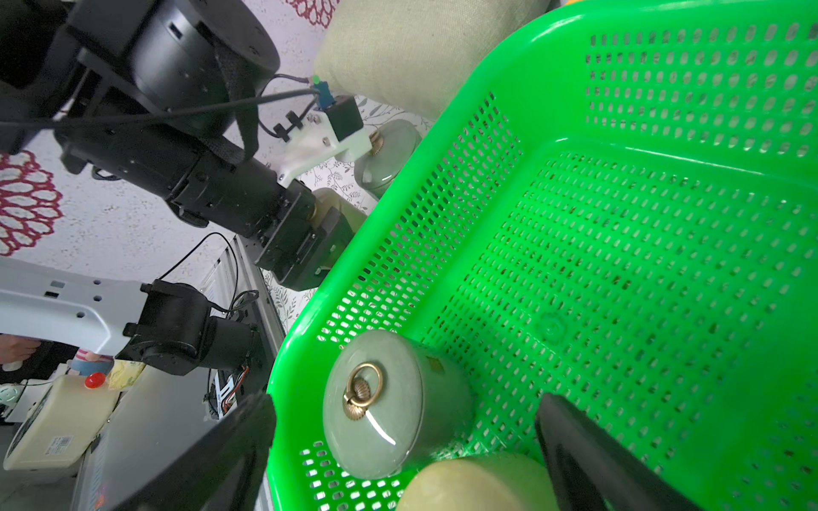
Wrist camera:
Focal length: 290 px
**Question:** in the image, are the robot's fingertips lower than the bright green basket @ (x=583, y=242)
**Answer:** Yes.

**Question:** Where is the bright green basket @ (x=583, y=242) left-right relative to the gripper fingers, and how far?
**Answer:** 6 inches right.

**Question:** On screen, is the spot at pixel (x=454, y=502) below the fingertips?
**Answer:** Yes.

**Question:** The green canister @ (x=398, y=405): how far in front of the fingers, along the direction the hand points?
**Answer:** ~2 inches.

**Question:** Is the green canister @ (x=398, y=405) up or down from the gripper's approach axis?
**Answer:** Down.

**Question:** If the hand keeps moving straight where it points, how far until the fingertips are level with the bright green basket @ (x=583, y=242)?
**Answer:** ~6 inches.

